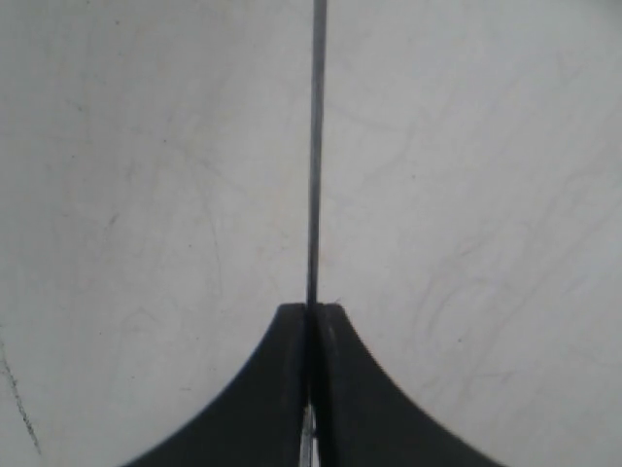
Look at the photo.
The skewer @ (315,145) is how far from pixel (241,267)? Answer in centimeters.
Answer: 5.1 cm
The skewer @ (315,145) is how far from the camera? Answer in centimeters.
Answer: 14.9 cm
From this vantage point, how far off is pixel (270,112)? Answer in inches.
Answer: 5.8 in
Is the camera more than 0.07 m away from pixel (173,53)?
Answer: Yes
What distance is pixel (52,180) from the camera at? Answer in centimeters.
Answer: 16.6 cm
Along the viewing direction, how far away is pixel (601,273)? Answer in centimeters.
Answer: 15.0 cm
